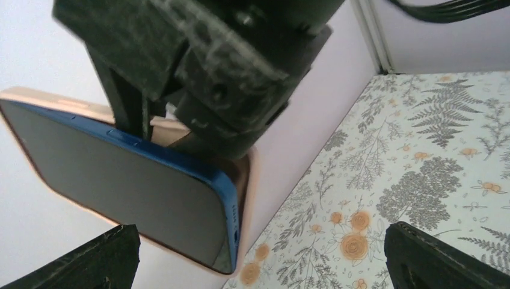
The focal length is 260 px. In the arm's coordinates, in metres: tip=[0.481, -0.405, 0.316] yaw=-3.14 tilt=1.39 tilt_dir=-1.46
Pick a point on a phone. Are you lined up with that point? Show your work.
Phone: at (132, 180)
Going straight down, the gripper lands: below the image
Gap right in the image ≈ -0.048 m
Gap up in the image ≈ 0.027 m
Image right, in the arm's axes = (cos(yaw), sin(yaw)) = (cos(-3.14), sin(-3.14)) = (-1.000, -0.002)
Image up, in the arm's axes = (-sin(yaw), cos(yaw)) = (0.002, -1.000)
Move = gap right × image right + gap up × image up = -0.048 × (-1.000, -0.002) + 0.027 × (0.002, -1.000) = (0.048, -0.027) m
New position = tip + move = (0.481, -0.405) + (0.048, -0.027) = (0.529, -0.432) m
Distance to move = √(0.048² + (-0.027)²) = 0.055 m
Lined up (within 0.02 m)? 0.055 ≥ 0.02, so no
